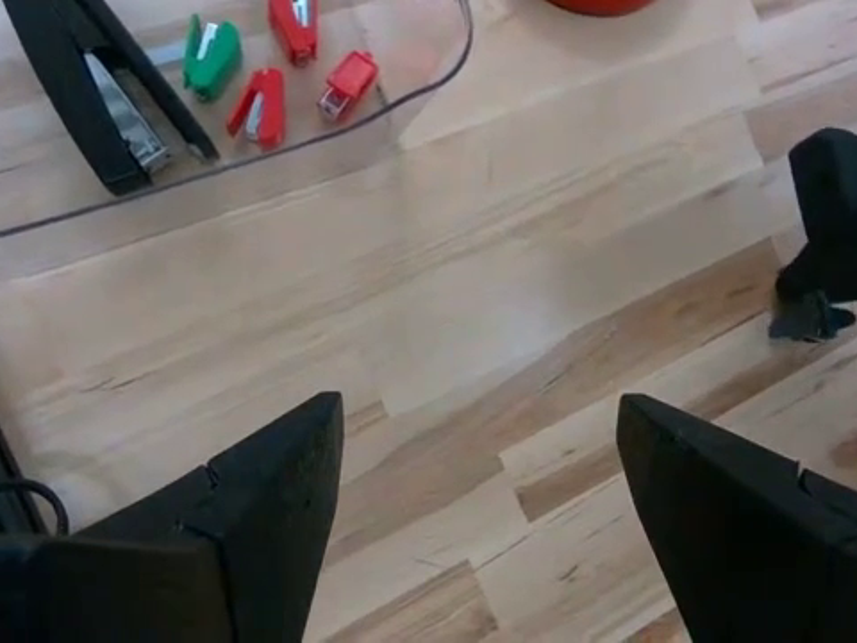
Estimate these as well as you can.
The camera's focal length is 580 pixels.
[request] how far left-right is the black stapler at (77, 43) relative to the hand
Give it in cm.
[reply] 17.6 centimeters to the left
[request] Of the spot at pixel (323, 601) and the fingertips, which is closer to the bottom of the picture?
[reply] the spot at pixel (323, 601)
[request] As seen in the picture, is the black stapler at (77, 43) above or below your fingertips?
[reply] above
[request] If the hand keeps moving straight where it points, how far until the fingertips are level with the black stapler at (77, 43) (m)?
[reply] 0.201 meters
